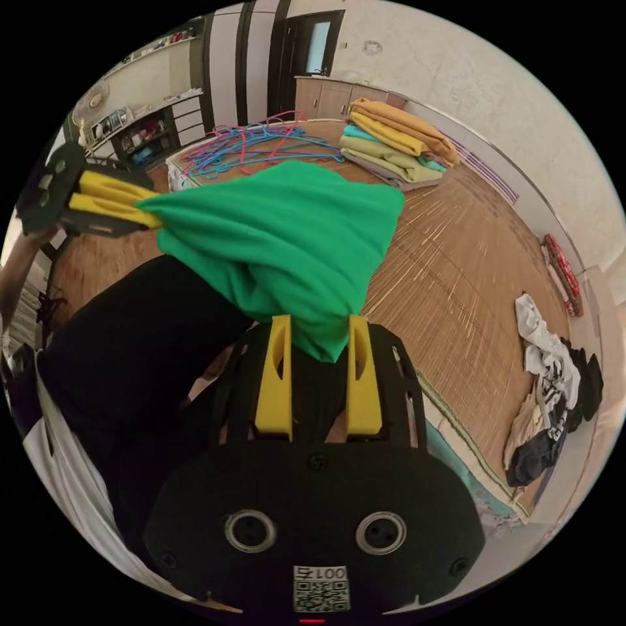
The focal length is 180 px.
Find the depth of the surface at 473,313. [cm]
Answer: 26.9 cm
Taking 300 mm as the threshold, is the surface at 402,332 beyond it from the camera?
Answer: nope
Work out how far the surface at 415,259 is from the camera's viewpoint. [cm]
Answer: 28.4 cm
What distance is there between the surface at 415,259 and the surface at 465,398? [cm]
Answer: 24.3 cm
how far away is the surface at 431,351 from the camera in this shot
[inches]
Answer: 8.7 in
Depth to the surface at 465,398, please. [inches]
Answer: 8.2 in
